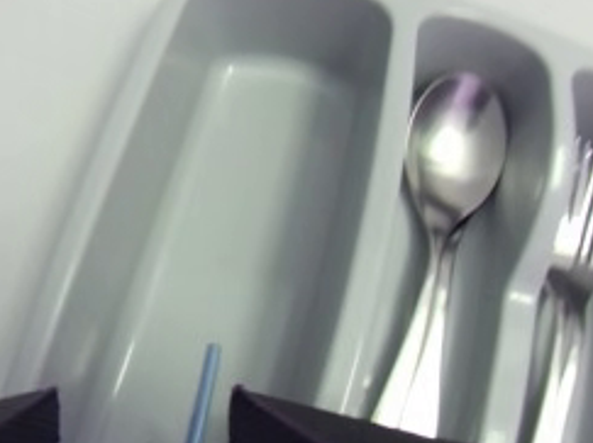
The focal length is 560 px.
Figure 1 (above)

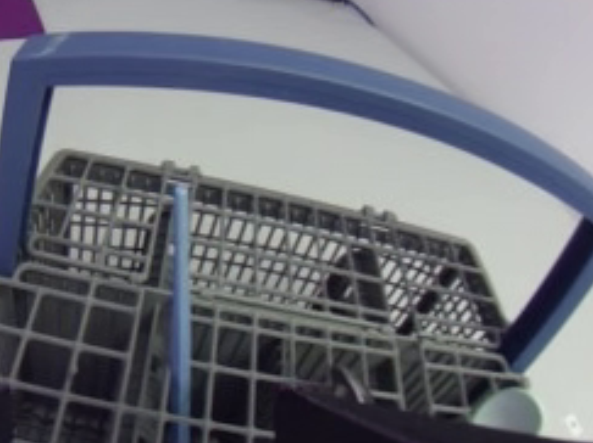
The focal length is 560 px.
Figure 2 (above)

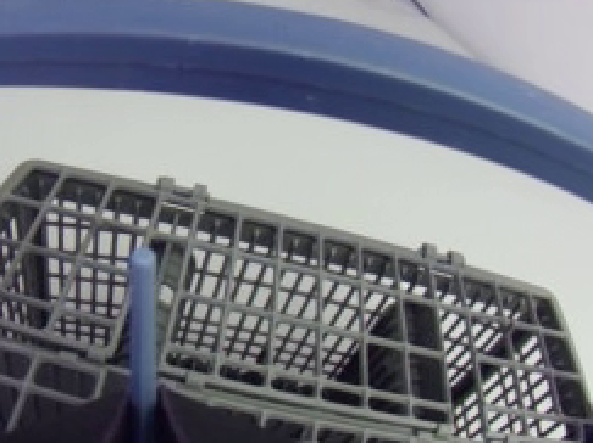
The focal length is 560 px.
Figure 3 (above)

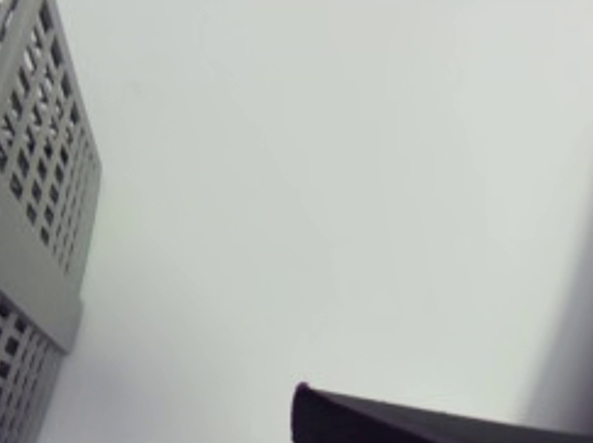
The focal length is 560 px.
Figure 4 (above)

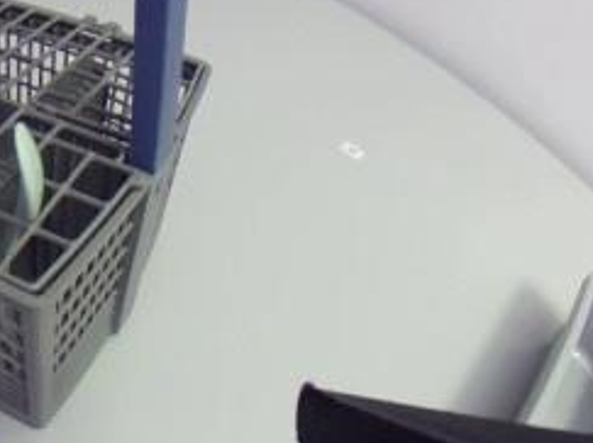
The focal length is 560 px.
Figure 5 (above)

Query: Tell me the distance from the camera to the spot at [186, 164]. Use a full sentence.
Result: Measured from the camera, the spot at [186, 164] is 37.1 centimetres away.
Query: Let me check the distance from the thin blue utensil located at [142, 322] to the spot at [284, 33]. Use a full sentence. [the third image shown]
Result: The thin blue utensil located at [142, 322] and the spot at [284, 33] are 5.4 centimetres apart.
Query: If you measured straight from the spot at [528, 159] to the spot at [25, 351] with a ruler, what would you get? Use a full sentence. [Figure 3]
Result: The spot at [528, 159] and the spot at [25, 351] sit about 12.1 centimetres from each other.
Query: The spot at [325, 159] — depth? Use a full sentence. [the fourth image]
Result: The depth of the spot at [325, 159] is 23.9 centimetres.
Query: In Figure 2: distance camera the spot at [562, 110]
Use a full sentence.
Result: The estimated depth of the spot at [562, 110] from the camera is 66.4 centimetres.
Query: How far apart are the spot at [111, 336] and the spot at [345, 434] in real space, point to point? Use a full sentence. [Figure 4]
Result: The distance of the spot at [111, 336] from the spot at [345, 434] is about 12.9 centimetres.
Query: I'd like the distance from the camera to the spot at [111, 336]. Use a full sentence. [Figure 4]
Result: The spot at [111, 336] sits 19.1 centimetres from the camera.
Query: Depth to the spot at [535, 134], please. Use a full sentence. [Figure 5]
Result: Measured from the camera, the spot at [535, 134] is 62.6 centimetres away.
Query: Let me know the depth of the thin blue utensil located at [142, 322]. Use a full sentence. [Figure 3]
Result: Measured from the camera, the thin blue utensil located at [142, 322] is 9.3 centimetres away.
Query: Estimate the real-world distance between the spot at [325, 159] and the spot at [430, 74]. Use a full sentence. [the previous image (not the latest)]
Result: The direct distance between the spot at [325, 159] and the spot at [430, 74] works out to 8.1 centimetres.
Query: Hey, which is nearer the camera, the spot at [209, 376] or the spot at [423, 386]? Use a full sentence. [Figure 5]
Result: In the depth comparison of the spot at [209, 376] and the spot at [423, 386], the closer one is the spot at [209, 376].
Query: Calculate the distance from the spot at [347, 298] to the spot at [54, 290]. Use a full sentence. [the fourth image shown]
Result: The actual distance between the spot at [347, 298] and the spot at [54, 290] is close to 10.9 centimetres.
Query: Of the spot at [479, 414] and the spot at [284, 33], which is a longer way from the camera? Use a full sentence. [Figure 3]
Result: Comparing how far the spot at [479, 414] and the spot at [284, 33] are from the camera, the farther is the spot at [479, 414].
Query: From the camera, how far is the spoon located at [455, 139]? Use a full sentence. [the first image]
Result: The estimated depth of the spoon located at [455, 139] from the camera is 21.2 centimetres.
